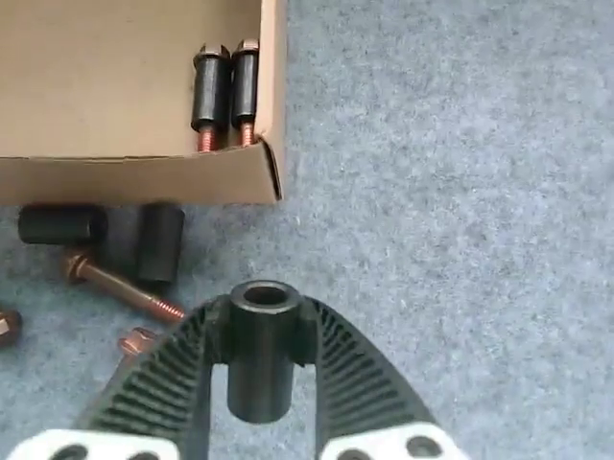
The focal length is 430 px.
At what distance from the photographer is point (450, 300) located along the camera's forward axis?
19.5 cm

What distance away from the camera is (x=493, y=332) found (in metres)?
0.191

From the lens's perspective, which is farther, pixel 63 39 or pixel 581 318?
pixel 63 39

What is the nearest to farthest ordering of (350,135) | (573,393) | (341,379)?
(341,379)
(573,393)
(350,135)

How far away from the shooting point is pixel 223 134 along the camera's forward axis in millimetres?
209

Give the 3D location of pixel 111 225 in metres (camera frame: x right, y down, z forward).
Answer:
(-0.097, -0.002, 0.208)

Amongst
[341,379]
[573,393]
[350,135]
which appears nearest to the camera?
[341,379]

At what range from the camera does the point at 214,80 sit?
20.5cm

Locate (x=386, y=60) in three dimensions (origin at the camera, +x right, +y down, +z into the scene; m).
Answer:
(0.039, -0.091, 0.232)

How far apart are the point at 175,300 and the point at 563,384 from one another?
0.567 ft

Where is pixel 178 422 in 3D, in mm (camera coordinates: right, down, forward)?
(-25, 36, 81)

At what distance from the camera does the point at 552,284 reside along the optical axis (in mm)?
196

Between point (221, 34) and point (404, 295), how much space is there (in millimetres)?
169

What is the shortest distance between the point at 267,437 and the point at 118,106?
0.178 metres

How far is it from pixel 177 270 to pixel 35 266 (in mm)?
73

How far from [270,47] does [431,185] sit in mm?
101

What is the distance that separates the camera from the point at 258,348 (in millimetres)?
114

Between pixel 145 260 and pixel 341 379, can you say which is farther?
pixel 145 260

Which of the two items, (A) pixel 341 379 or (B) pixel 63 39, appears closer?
(A) pixel 341 379

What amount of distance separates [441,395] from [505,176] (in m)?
0.107

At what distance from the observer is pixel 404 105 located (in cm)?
22.4

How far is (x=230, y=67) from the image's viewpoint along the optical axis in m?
0.213

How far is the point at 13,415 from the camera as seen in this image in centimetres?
19.0
